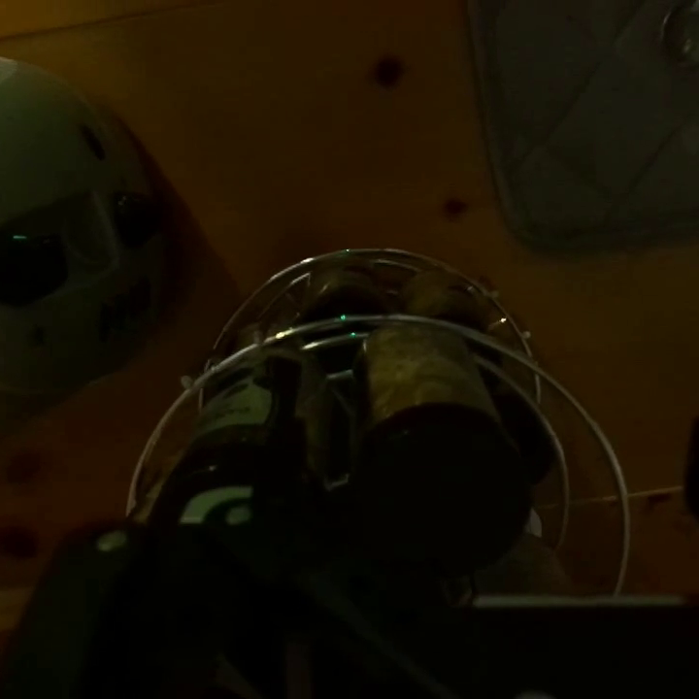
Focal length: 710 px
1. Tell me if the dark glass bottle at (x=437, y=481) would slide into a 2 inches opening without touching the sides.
yes
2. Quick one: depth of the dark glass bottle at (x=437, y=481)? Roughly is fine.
Close to 7 inches.
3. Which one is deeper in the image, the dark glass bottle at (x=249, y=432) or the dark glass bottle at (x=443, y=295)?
The dark glass bottle at (x=443, y=295), I'd say.
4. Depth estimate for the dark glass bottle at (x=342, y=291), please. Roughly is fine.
I'd say 12 inches.
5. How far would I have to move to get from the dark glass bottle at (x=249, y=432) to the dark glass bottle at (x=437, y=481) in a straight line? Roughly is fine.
Around 2 inches.
